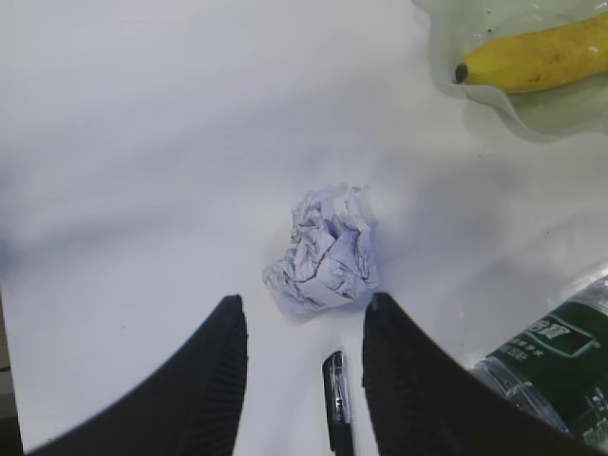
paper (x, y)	column 325, row 251
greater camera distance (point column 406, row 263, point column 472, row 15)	Point column 472, row 15
